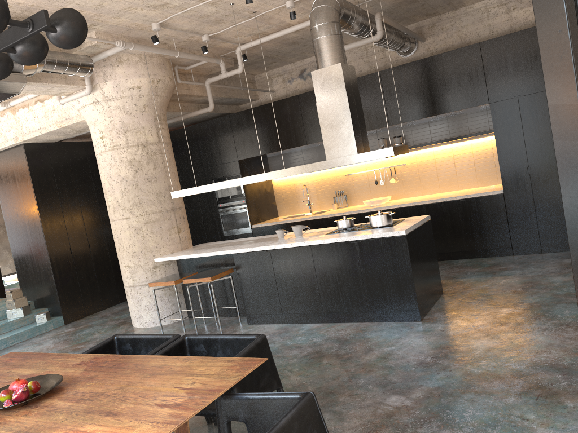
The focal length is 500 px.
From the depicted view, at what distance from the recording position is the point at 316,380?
411cm

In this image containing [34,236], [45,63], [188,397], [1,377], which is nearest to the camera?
[188,397]

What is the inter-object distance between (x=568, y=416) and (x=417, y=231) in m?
2.64

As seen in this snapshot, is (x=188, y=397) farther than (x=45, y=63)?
No

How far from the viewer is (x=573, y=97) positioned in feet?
1.75

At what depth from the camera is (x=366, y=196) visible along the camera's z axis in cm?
914

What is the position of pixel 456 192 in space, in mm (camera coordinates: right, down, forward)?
(2683, -385, 8024)

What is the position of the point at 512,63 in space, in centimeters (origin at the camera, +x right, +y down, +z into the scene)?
(300, -206, 673)

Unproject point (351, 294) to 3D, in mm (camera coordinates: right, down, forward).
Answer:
(677, 841, 5385)

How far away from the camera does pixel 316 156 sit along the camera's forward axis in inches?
374

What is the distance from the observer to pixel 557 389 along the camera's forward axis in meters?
3.25

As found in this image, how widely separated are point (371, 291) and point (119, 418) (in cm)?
343

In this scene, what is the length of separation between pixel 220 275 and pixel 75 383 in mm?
3270

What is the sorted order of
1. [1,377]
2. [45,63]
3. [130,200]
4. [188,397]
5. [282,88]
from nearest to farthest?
[188,397]
[1,377]
[45,63]
[130,200]
[282,88]

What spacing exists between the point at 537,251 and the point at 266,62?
5448 millimetres

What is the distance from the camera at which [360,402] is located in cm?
358

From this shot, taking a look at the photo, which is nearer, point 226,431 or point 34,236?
point 226,431

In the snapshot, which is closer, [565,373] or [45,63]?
[565,373]

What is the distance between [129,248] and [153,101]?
207cm

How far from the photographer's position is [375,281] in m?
5.23

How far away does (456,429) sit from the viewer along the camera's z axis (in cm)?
301

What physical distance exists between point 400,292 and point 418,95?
11.6 feet

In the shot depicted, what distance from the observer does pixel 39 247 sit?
8.21 m
